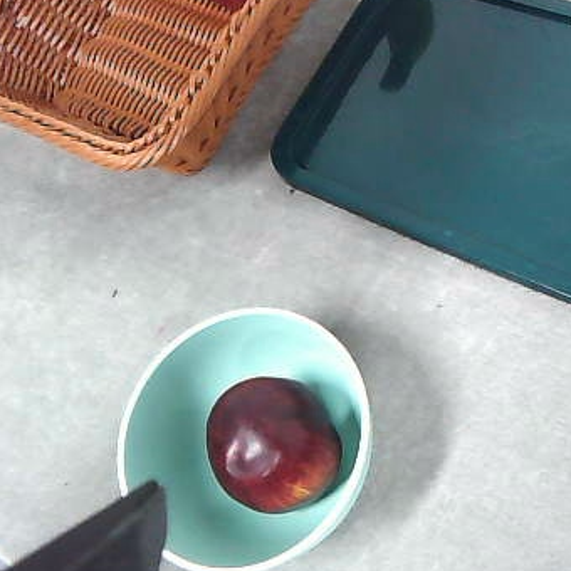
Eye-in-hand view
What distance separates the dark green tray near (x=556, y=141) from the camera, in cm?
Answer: The depth is 40.4 cm.
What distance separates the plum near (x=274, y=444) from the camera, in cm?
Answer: The depth is 32.8 cm.
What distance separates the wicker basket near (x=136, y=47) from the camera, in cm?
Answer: The depth is 50.6 cm.
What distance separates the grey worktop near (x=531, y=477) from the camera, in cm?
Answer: The depth is 34.9 cm.
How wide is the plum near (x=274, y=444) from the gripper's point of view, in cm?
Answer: Somewhere near 5.6 cm.
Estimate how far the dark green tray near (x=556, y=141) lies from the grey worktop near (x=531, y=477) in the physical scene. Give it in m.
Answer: Looks like 0.178 m.
